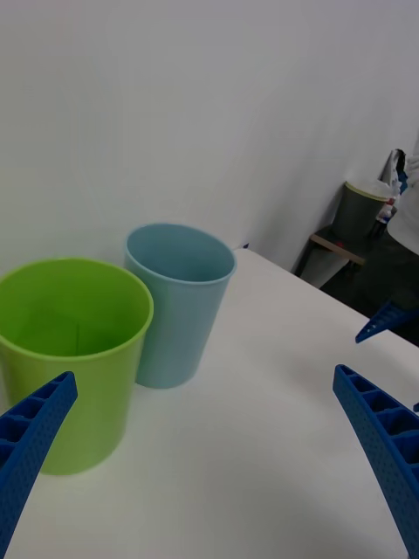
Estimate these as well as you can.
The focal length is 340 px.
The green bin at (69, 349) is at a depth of 48.8 centimetres.
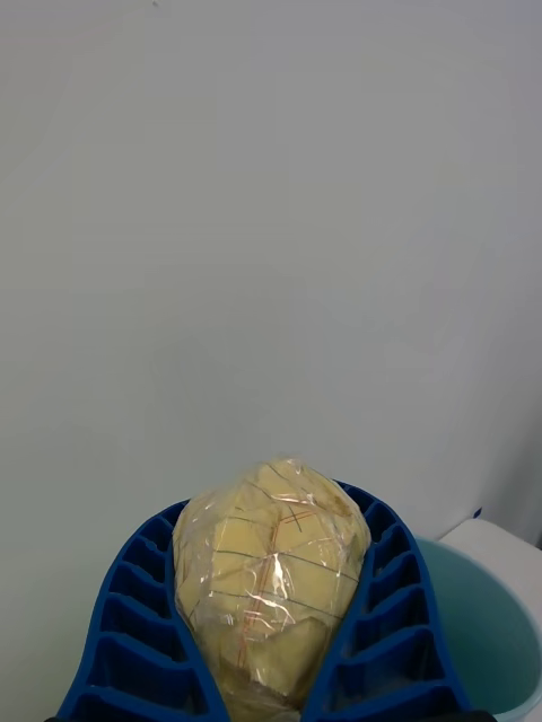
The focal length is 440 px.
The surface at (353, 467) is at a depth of 52.1 centimetres.
